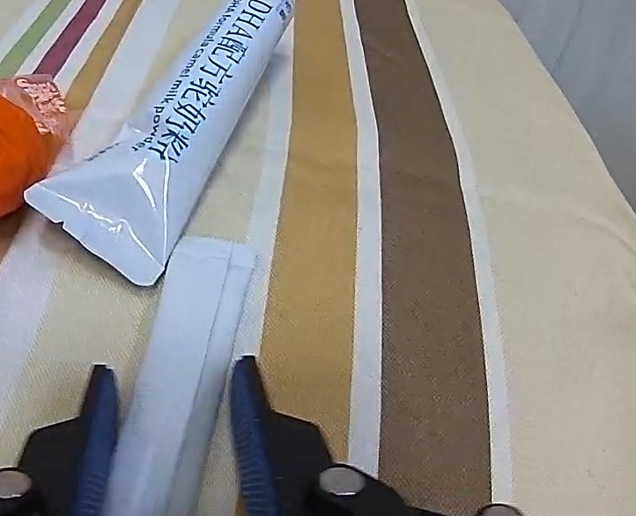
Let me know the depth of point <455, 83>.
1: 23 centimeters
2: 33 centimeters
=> 1: 23 centimeters
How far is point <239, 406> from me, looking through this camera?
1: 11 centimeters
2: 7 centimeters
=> 1: 11 centimeters
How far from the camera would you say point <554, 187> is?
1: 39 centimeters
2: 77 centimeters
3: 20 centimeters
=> 3: 20 centimeters
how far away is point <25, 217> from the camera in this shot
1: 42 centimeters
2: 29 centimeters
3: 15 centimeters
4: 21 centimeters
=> 3: 15 centimeters
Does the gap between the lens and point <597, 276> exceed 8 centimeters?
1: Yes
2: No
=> 1: Yes
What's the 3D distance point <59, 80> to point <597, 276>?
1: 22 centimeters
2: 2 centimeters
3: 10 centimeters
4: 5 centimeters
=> 1: 22 centimeters
